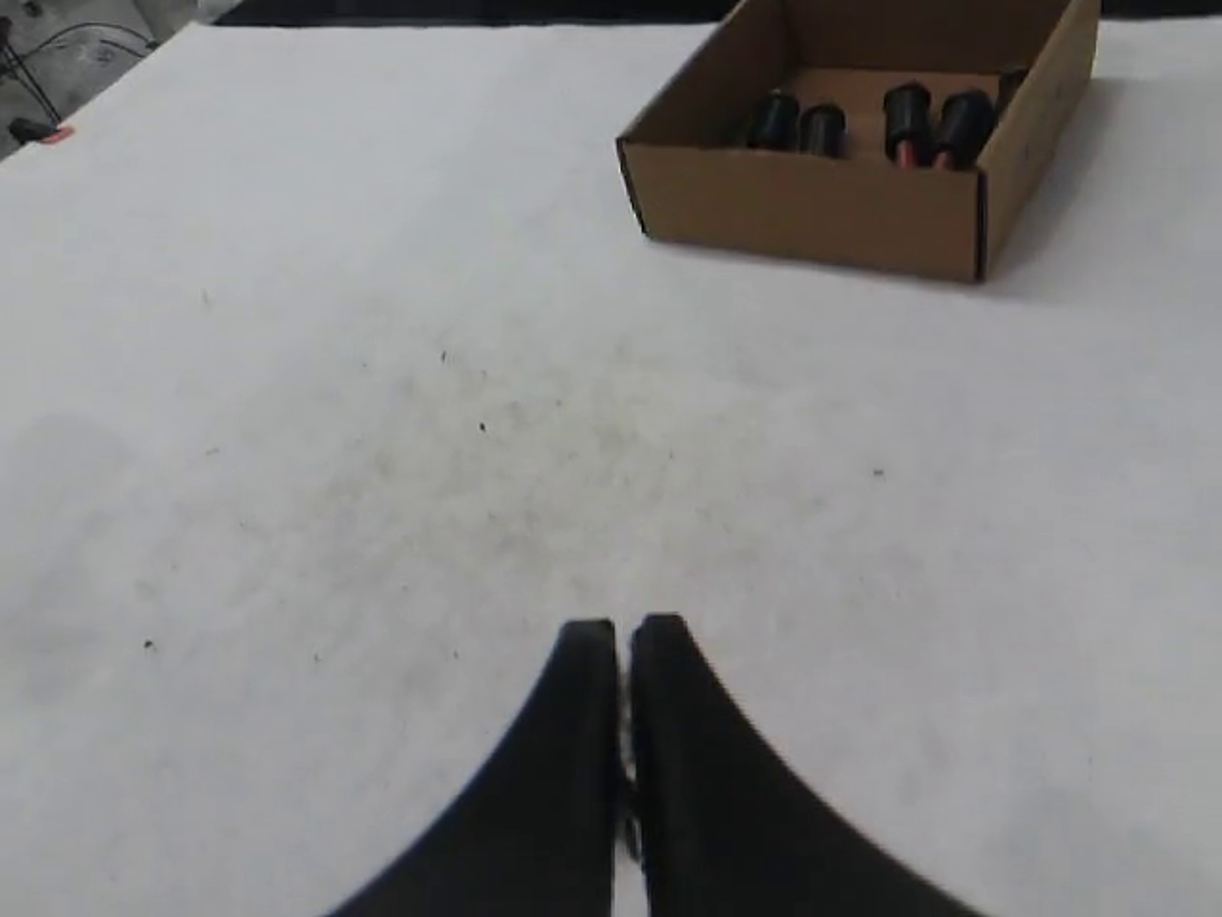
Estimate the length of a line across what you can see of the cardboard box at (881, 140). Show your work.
Physical span ≈ 17.9 cm
Edge pixels: (617, 140), (1056, 140)
Apparent span = 1056 - 617 = 439 px
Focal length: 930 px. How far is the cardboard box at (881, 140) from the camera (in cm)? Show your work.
Distance from the camera = focal length · physical span / apparent span = 930 · 17.9 / 439 = 37.9 cm
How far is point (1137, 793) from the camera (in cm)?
22.0
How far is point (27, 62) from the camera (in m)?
2.425
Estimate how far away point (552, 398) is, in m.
0.365
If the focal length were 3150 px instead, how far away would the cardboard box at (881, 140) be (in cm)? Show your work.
Distance from the camera = focal length · physical span / apparent span = 3150 · 17.9 / 439 = 128.4 cm
